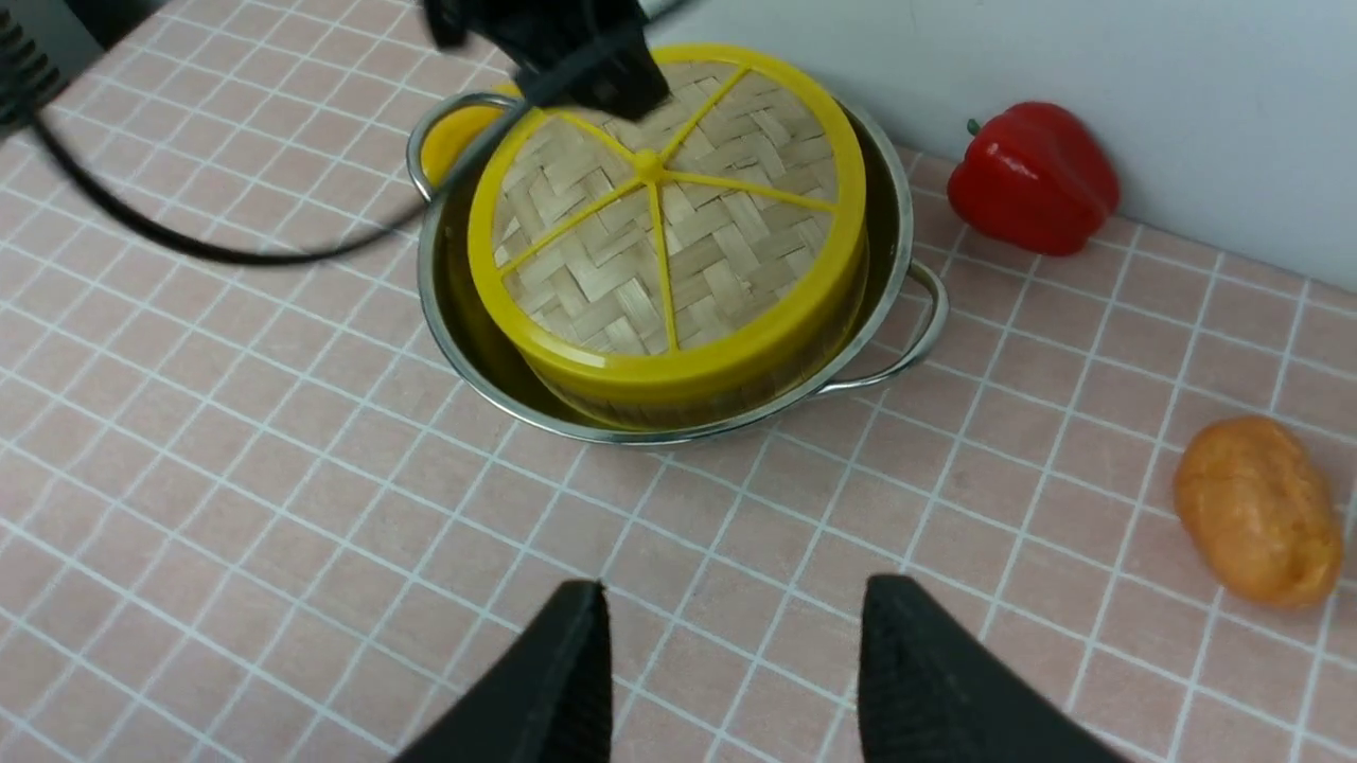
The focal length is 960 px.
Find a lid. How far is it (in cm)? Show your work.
Position in the image: (666, 231)
Opposite edges: (491, 314), (852, 129)
Size in the image = sqrt((852 - 491)^2 + (314 - 129)^2) = 406 px
Physical size: about 21.9 cm
Distance = focal length * physical size / size in the image = 960 * 21.9 / 406 = 51.8 cm
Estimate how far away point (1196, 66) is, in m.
0.50
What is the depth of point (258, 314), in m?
0.64
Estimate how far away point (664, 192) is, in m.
0.51
